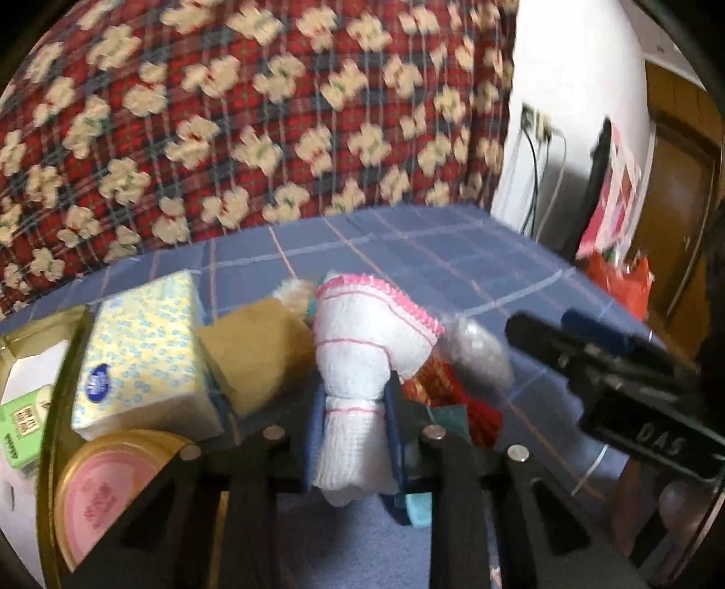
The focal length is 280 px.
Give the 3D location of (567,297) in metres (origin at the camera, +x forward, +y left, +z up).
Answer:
(0.289, -0.283, 0.017)

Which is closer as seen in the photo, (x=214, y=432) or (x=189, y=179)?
(x=214, y=432)

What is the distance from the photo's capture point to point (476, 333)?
18.8 cm

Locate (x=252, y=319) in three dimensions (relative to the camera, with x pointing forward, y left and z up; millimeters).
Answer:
(168, 65, -6)

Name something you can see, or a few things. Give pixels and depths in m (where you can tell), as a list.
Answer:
- round pink-lidded tin (102,490)
- tan plush toy (258,349): 0.152 m
- yellow tissue pack (145,354): 0.124 m
- white rolled cloth (351,394): 0.101 m
- green carton (25,431)

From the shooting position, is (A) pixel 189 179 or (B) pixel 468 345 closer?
(B) pixel 468 345

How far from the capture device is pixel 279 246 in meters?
0.352

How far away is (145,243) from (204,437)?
13.34 inches

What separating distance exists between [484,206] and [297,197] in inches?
16.78

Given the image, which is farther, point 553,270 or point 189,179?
point 553,270

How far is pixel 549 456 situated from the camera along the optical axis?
135 millimetres

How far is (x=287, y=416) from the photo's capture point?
0.087 metres

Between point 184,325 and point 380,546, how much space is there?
16.7cm

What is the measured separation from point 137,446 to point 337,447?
0.299 ft

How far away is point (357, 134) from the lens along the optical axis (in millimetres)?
381

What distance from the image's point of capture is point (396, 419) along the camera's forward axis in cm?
8.6

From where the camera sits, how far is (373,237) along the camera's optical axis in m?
0.379

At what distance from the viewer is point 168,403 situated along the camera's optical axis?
109mm
